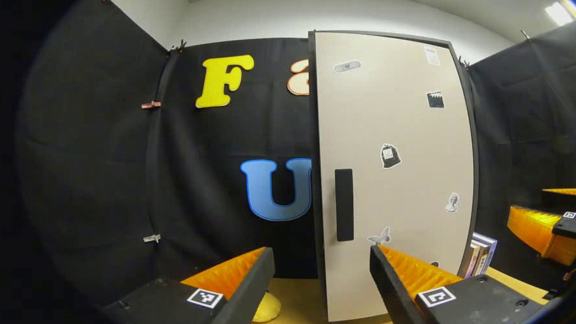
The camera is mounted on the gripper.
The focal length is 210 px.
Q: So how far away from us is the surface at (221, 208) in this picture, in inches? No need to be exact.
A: 34
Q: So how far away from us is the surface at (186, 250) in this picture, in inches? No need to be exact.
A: 34
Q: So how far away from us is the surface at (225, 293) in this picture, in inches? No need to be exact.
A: 3
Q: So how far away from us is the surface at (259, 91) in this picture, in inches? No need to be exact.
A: 36
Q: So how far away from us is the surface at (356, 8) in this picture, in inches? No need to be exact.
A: 37
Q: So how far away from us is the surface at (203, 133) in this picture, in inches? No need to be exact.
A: 36
